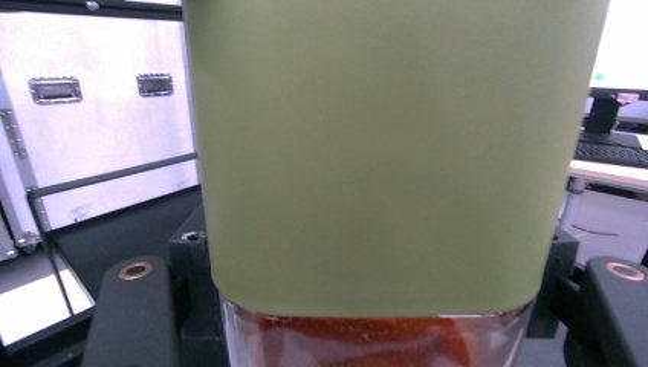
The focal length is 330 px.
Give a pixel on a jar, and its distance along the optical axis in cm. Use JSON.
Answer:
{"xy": [382, 153], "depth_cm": 5.2}

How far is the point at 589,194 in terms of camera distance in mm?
1284

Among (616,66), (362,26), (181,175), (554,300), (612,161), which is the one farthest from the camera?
(181,175)

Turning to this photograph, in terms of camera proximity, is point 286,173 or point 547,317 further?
point 547,317

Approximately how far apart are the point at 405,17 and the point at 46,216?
181.2 centimetres

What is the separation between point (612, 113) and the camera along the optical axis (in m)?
1.16

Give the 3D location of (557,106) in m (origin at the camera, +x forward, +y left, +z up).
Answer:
(0.050, -0.035, 0.012)

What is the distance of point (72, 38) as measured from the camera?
4.378ft

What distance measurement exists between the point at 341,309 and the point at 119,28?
1788mm

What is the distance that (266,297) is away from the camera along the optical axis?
0.200 feet

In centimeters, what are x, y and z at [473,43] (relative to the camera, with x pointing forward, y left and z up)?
(4.7, -2.1, 2.0)

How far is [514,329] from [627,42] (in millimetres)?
1396

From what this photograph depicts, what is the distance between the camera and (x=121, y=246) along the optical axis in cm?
22.3

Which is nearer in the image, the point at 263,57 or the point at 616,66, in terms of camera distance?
the point at 263,57

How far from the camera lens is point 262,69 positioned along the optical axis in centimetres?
4.8

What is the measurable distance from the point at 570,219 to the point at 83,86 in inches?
78.22

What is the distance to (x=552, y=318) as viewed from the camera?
0.259ft

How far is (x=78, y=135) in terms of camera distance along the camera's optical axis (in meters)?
1.41
